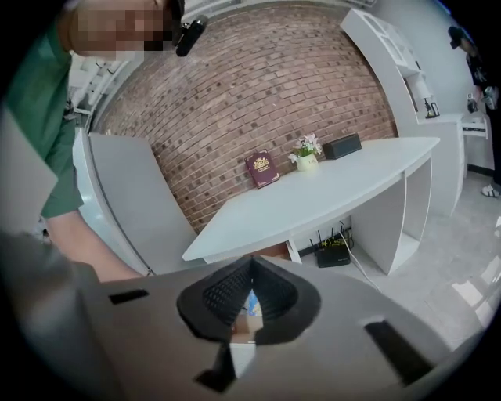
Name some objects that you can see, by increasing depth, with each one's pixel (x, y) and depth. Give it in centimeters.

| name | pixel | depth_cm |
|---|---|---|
| black rectangular box | [337, 149] | 54.6 |
| white flower pot | [309, 162] | 63.3 |
| maroon book | [261, 166] | 74.0 |
| black router | [333, 251] | 79.8 |

